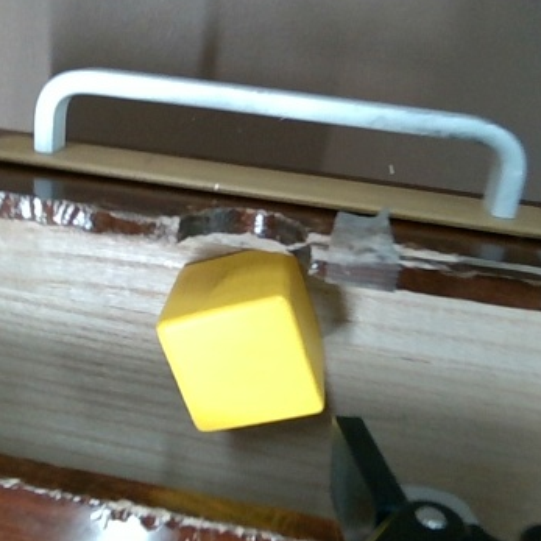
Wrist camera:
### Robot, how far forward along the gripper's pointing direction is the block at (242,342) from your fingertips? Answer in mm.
52 millimetres.

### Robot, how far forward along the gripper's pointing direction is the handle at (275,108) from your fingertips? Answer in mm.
51 millimetres.

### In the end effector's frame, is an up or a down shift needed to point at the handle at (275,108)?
Up.

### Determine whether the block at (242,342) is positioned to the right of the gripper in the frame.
Yes.

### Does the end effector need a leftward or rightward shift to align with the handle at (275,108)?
Right.

